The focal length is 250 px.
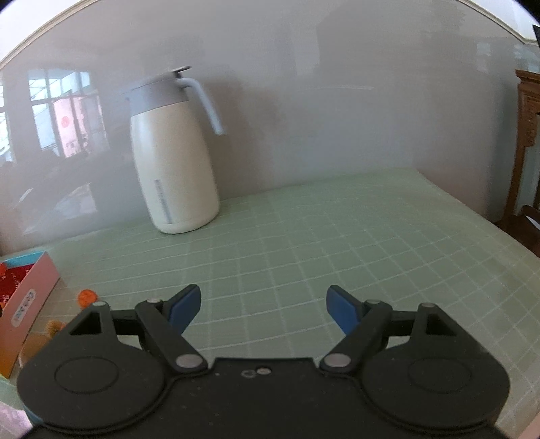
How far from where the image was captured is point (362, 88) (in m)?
0.453

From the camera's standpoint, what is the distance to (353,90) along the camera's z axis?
0.454m

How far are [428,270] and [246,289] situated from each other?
21.9cm

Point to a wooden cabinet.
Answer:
(528, 141)

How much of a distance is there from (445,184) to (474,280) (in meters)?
0.494

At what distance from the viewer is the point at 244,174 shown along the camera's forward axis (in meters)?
0.515

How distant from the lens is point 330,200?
1.461ft

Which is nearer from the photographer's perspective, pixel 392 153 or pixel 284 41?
pixel 284 41

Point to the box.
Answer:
[28,297]

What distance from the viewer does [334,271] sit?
287 millimetres

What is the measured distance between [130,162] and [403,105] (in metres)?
0.628

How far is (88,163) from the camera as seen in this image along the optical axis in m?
0.450

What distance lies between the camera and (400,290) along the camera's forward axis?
240mm

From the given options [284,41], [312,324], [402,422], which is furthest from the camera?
[284,41]

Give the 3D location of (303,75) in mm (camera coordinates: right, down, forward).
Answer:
(76, -309, 432)

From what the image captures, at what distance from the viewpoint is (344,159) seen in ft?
1.722

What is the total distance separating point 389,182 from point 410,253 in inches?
9.84

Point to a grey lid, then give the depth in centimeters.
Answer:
[158, 95], 31.9 centimeters

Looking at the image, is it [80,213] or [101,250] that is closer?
[101,250]

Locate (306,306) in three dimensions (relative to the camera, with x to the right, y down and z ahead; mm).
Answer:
(42, 78, 249)
